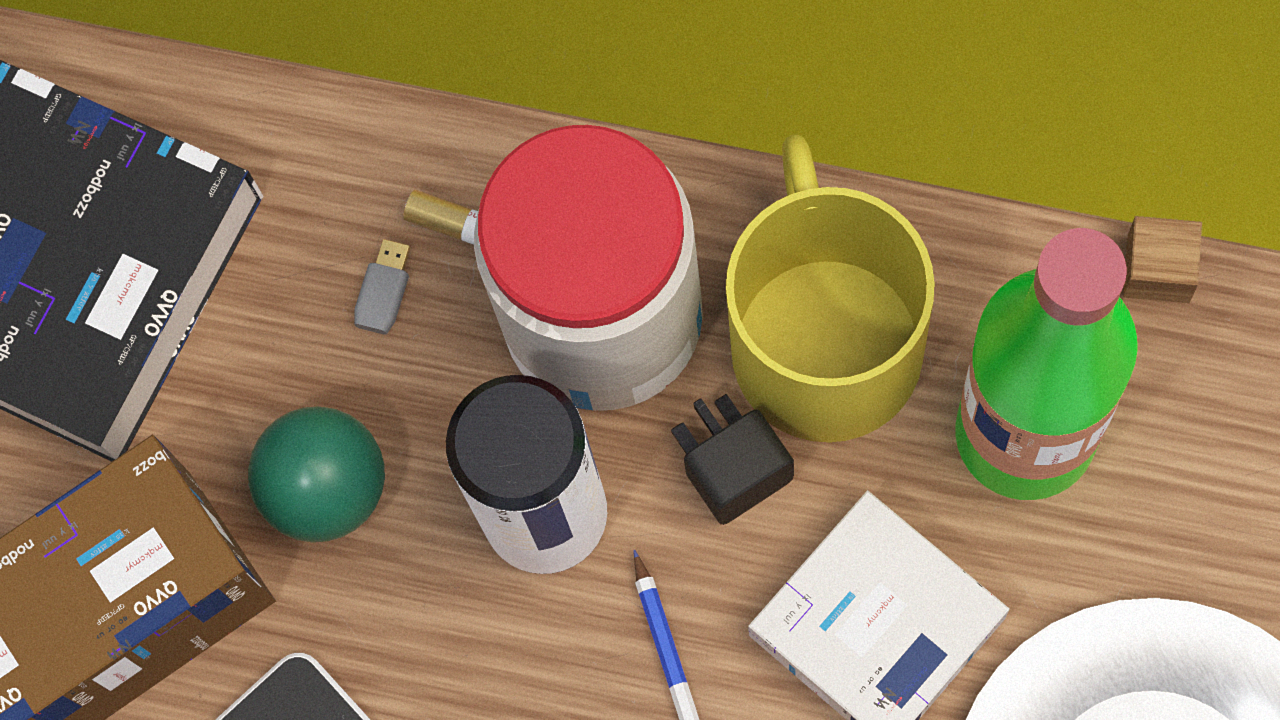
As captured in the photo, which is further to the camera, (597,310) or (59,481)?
(59,481)

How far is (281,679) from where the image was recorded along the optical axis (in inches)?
44.50

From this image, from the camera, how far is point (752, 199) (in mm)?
1183

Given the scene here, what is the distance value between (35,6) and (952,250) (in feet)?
3.45

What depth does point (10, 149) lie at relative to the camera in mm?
1171

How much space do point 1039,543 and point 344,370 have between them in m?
0.31

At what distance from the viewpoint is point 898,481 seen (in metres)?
1.15

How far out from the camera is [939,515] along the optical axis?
1.14 metres

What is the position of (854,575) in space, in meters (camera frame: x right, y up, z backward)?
(0.088, -0.088, -1.110)

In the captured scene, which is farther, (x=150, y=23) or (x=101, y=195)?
(x=150, y=23)

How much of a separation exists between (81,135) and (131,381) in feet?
0.37

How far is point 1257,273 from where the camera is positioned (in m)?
1.16

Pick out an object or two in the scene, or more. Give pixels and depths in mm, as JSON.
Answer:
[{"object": "USB stick", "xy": [382, 289], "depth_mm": 1171}, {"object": "bottle", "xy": [1048, 369], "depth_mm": 983}]

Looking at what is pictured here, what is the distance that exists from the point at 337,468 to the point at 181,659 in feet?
0.36

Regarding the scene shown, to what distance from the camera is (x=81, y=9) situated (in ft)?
6.61

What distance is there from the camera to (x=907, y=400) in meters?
1.16

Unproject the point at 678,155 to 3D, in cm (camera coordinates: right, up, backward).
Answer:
(1.7, 9.0, -119.0)

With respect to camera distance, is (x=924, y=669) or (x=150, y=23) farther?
(x=150, y=23)
